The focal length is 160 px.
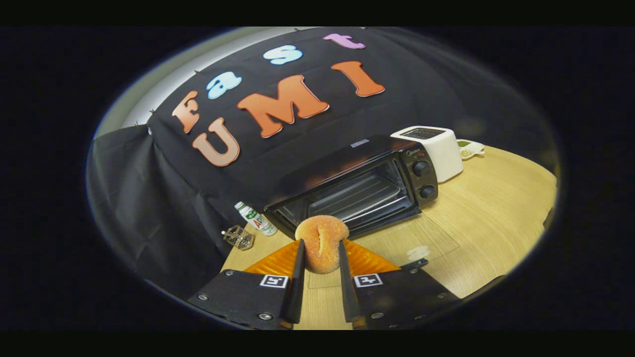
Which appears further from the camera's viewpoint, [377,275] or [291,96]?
[291,96]

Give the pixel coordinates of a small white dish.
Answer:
[471,148]

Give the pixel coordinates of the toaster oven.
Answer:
(357, 184)

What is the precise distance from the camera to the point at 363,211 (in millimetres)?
351

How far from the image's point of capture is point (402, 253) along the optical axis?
0.26 meters

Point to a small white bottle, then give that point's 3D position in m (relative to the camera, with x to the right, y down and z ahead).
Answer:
(255, 218), at (-0.239, 0.141, 0.547)

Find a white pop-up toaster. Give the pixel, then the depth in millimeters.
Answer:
(436, 149), 321 millimeters

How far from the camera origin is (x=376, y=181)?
434 millimetres

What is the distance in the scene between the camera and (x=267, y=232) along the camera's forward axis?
1.890 ft

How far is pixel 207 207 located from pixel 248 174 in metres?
0.42

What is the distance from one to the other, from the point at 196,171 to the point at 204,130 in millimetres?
314

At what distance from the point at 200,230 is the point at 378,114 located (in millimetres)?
1327

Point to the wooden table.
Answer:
(496, 218)

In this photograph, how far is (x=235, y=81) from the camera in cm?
58.8

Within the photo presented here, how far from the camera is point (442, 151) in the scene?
0.32 metres

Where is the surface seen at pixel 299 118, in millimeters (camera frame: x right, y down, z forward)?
(-102, -363, 700)

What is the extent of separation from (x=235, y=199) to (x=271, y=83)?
0.80 metres

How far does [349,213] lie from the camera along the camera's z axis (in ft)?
1.20

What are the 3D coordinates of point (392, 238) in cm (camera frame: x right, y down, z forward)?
(15.4, 13.2, 30.6)

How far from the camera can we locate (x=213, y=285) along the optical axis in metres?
0.05

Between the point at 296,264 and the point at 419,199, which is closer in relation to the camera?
the point at 296,264

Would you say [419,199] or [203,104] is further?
[203,104]
